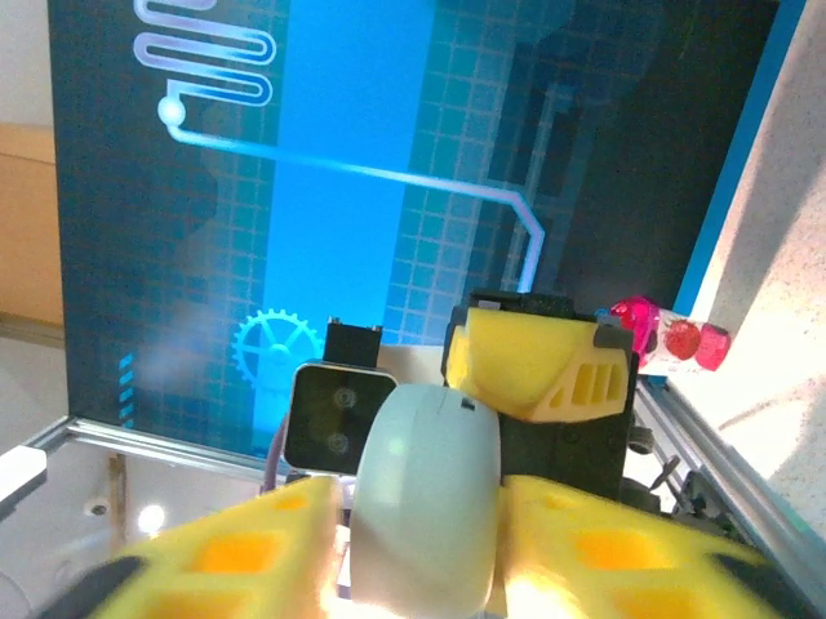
What distance separates the case located at [433, 490] from the camera (inches)? Roughly is fine. Don't use digits. Answer: Three inches.
